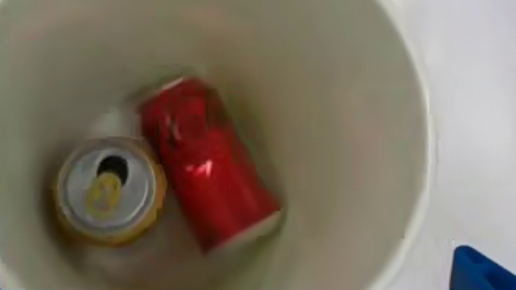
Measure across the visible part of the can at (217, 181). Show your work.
Physical span ≈ 11.5 cm
Edges: (167, 83), (248, 241)
Span in the image = sqrt((248 - 167)^2 + (241 - 83)^2) = 178 px
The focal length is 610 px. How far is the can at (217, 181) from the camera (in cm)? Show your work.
Depth = focal length * physical span / span in the image = 610 * 11.5 / 178 = 39.4 cm
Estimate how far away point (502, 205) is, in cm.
52.1
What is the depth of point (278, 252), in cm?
38.4
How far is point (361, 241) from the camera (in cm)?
29.3
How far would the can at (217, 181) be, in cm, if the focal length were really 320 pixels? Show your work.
Depth = focal length * physical span / span in the image = 320 * 11.5 / 178 = 20.7 cm
